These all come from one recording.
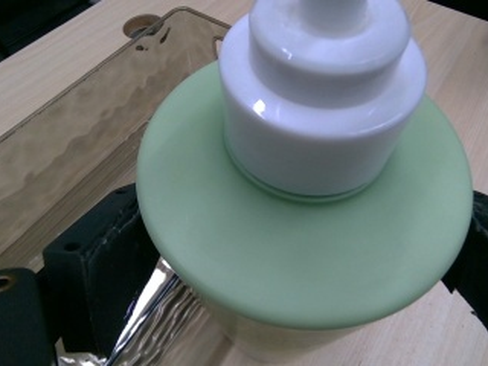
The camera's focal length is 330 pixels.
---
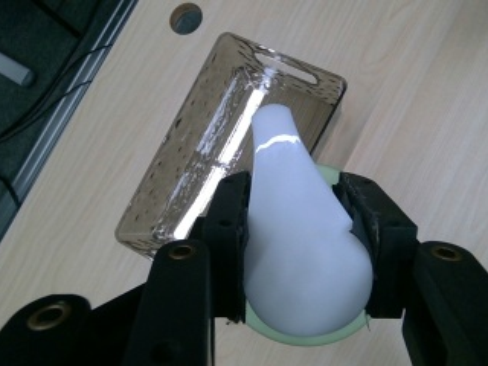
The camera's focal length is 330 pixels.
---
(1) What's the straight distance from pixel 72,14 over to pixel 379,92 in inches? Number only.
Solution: 52.3
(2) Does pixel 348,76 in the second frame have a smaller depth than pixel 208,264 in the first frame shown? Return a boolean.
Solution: false
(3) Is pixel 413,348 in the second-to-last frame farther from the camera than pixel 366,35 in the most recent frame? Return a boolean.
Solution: false
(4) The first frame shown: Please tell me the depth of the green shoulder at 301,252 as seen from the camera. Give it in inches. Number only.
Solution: 2.5
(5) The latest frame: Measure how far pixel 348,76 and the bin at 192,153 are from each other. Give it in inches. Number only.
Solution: 8.8
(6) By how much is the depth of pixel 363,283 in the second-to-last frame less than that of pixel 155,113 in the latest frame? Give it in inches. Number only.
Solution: 16.0
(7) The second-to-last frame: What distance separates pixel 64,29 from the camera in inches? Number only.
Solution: 15.9
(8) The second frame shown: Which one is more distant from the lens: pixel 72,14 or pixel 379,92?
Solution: pixel 72,14
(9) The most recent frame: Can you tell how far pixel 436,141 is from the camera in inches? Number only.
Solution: 14.8
